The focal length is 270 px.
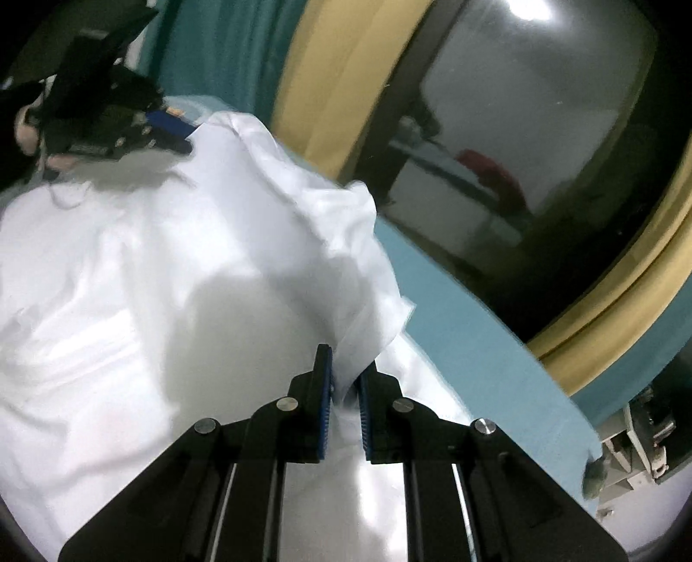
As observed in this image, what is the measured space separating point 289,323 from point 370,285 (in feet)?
0.197

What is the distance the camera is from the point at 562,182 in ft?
2.017

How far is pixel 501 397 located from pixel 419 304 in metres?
0.134

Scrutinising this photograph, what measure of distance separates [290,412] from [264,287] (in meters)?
0.123

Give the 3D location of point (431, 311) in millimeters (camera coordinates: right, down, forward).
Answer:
(92, 26, 270)

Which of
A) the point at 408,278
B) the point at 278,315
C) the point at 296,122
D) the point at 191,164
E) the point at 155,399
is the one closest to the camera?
the point at 155,399

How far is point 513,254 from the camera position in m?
0.862

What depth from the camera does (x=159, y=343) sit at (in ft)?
0.447

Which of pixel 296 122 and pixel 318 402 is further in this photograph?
pixel 296 122

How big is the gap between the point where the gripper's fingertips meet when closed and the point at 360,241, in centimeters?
7.5

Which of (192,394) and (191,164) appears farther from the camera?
(191,164)

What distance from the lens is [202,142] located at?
19.0 centimetres

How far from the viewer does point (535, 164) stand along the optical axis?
1.993ft

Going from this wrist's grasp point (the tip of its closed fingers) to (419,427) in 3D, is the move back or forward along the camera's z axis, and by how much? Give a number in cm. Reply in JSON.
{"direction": "back", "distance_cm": 6.2}

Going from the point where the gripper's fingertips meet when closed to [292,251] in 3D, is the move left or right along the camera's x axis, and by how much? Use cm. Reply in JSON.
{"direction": "left", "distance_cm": 3.7}

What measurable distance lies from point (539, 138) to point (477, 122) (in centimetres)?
23.1

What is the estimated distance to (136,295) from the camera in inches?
5.85

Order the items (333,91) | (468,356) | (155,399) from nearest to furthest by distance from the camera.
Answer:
1. (155,399)
2. (468,356)
3. (333,91)

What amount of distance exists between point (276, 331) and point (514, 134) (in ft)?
2.648

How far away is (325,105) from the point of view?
1.398 feet

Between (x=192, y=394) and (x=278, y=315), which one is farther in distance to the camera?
(x=278, y=315)

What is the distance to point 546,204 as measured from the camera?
693 mm

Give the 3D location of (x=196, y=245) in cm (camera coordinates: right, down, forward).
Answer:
(-11.9, -3.3, 18.7)

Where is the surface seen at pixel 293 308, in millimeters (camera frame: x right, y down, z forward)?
(-35, 15, 177)

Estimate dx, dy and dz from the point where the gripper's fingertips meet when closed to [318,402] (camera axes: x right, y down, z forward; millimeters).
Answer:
(-10, 2, -48)

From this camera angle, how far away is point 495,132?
56.2 centimetres

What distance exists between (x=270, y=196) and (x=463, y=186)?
2.371ft
